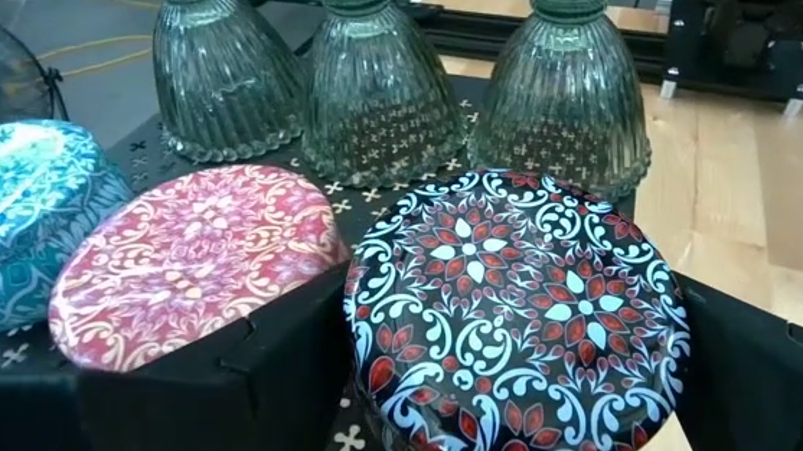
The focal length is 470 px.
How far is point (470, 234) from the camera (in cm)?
9.1
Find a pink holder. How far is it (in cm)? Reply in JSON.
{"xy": [192, 261], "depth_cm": 10.6}
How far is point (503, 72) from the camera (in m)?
0.156
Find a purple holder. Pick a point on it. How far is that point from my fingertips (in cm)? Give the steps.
Where the fingertips would meet: pixel (498, 282), depth: about 11.0 cm
Purple holder: pixel (516, 313), depth: about 8.0 cm
Ahead = object depth - fingertip depth = 8.0 - 11.0 = -3.0 cm
Right of the fingertips: about 0.0 cm
Down from the fingertips: about 0.0 cm
Total distance = sqrt(ahead^2 + right^2 + down^2) = sqrt((-3.0)^2 + 0.0^2 + 0.0^2) = 3.0 cm
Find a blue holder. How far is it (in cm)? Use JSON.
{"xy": [32, 211], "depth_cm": 12.0}
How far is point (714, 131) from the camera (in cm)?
40.5
